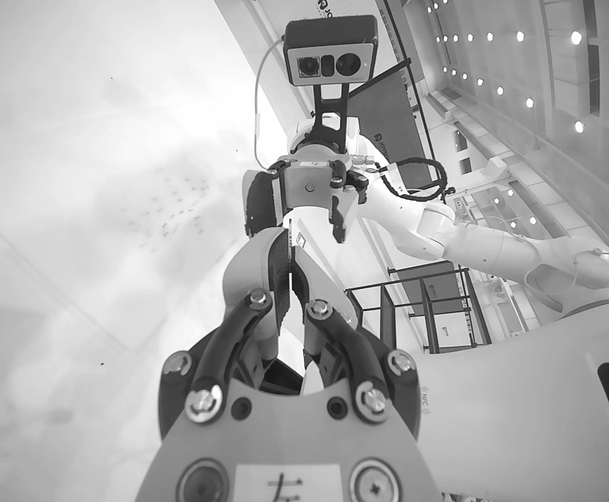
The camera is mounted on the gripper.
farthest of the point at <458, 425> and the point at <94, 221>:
point at <458, 425>
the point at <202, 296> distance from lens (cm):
28.9
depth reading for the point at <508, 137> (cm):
484.7
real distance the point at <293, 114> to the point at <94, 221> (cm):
274.2
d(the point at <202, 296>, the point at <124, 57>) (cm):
31.0
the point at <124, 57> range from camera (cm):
25.5
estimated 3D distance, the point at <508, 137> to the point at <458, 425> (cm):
707.5
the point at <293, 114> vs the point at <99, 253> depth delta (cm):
230.0
